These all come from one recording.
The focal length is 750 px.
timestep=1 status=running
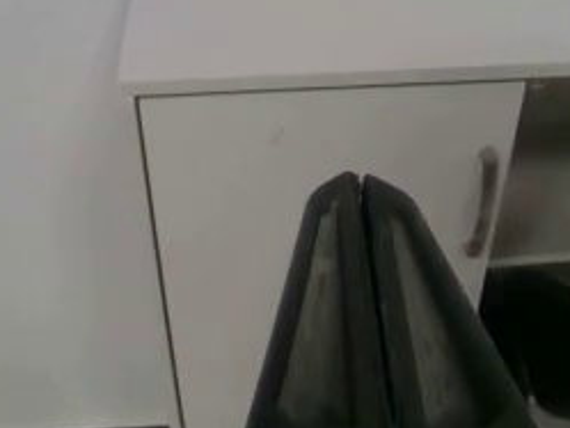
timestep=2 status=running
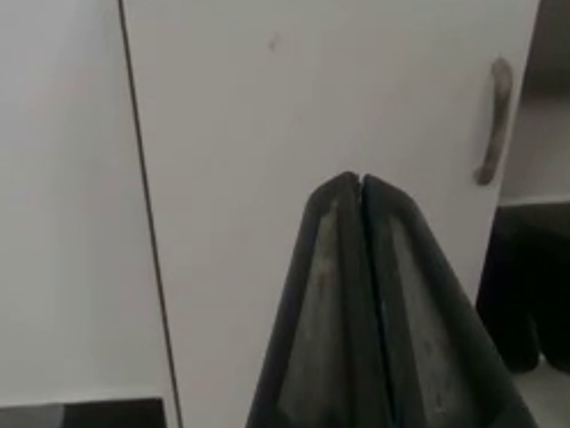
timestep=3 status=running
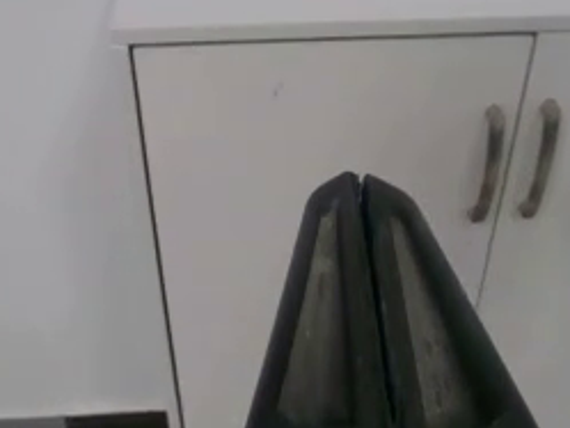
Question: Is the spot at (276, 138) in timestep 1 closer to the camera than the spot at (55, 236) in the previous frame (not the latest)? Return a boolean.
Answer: True

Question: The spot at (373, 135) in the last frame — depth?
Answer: ~41.6 cm.

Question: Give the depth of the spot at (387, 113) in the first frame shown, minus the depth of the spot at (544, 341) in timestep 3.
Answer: -12.4 cm.

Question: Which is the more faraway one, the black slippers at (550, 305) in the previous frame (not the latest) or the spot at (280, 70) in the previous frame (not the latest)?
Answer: The black slippers at (550, 305) in the previous frame (not the latest).

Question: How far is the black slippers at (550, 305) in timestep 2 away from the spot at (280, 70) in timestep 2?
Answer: ~38.5 cm.

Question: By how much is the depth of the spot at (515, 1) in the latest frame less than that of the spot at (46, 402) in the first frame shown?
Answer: 46.1 cm.

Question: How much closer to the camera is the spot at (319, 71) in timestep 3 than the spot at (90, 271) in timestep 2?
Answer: 35.5 cm.

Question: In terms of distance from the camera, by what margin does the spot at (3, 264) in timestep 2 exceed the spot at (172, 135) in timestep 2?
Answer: ~32.7 cm.

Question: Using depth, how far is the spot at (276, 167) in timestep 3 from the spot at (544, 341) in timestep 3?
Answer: ~25.3 cm.

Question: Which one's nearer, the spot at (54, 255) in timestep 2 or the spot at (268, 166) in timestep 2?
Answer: The spot at (268, 166) in timestep 2.

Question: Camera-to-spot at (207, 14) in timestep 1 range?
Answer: ~44.5 cm.

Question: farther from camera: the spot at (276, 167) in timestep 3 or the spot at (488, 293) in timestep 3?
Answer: The spot at (488, 293) in timestep 3.

